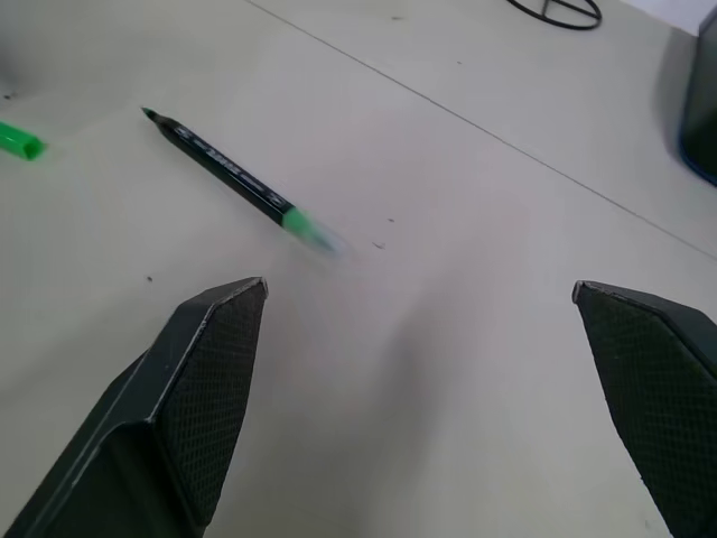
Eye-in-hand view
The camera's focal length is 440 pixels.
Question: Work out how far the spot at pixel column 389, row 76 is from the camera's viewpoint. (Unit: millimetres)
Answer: 333

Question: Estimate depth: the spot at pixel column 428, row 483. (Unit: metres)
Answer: 0.162

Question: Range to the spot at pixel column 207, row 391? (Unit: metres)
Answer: 0.069

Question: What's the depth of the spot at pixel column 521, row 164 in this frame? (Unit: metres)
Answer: 0.312

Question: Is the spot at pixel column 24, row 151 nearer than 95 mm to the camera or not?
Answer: no

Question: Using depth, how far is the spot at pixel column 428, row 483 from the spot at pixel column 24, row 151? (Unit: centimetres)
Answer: 22.6

